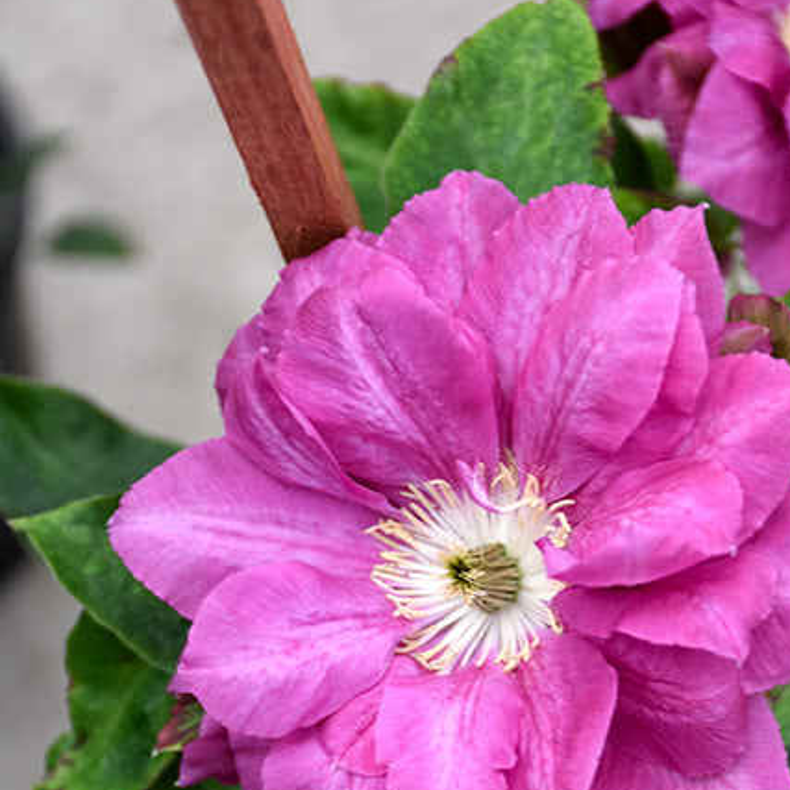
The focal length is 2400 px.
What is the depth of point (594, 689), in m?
0.372
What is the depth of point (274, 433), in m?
0.383
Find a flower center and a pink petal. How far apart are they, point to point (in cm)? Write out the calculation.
Flower center: at (470, 572), depth ≈ 41.3 cm
Pink petal: at (226, 524), depth ≈ 38.5 cm
Difference in the image plane ≈ 3.9 cm
Depth difference = 41.3 - 38.5 = 2.8 cm
Distance = √(difference in the image plane² + depth difference²) = √(3.9² + 2.8²) = 4.8 cm
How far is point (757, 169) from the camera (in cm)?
42.4
